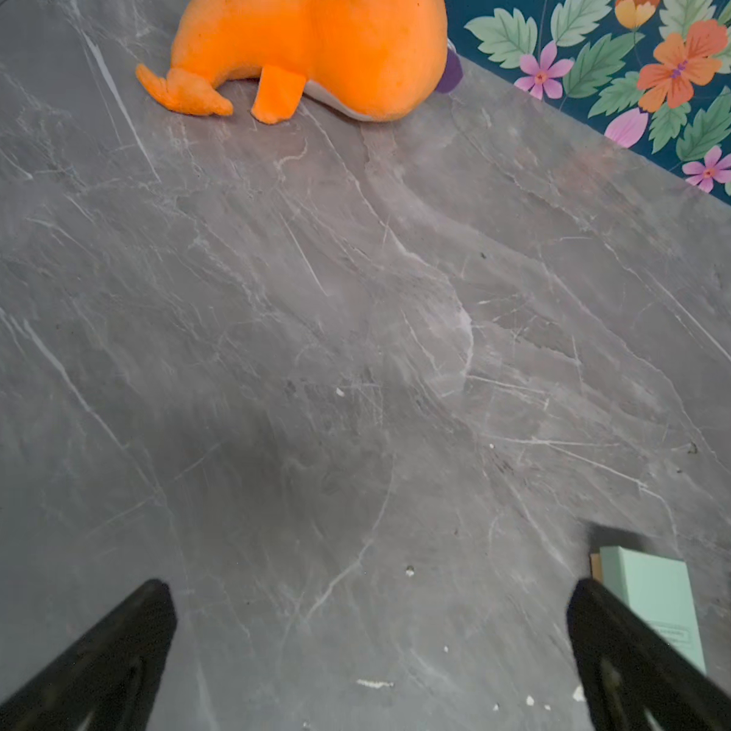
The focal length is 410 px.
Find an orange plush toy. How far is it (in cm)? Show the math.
Position in the image: (359, 54)
Opposite edges: (171, 62), (445, 62)
Size in the image = 445 - 171 = 274 px
True size ≈ 19.8 cm
Depth = focal length * true size / size in the image = 410 * 19.8 / 274 = 29.6 cm
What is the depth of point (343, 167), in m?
0.326
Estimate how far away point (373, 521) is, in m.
0.231
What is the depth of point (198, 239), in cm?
26.3
